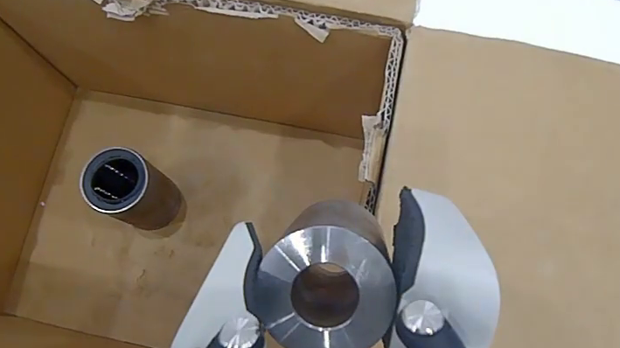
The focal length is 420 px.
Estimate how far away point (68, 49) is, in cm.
31.8
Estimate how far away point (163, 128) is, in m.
0.380
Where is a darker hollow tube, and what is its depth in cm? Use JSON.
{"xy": [120, 184], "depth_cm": 32.2}
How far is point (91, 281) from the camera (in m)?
0.354
